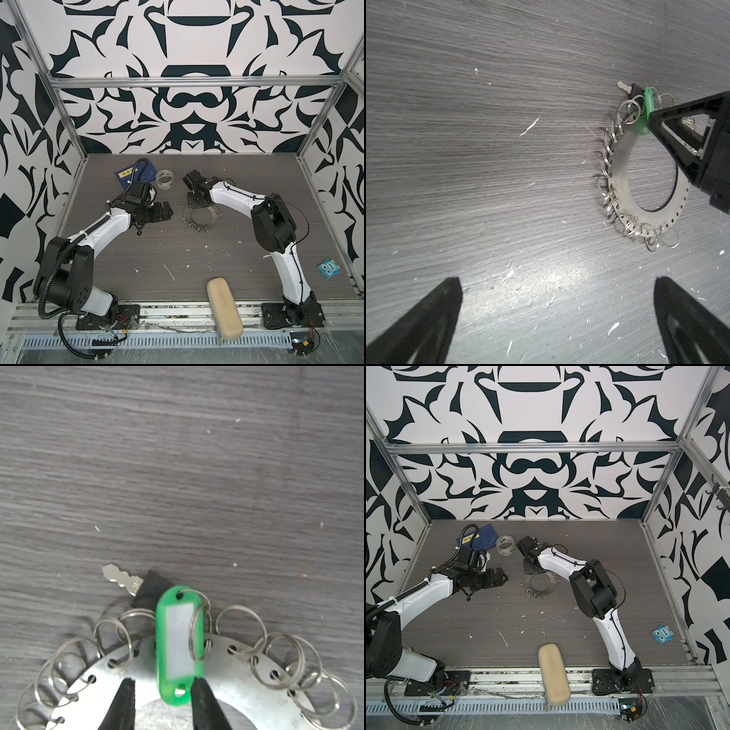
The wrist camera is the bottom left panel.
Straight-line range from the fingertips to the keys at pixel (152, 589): 4.0 cm.
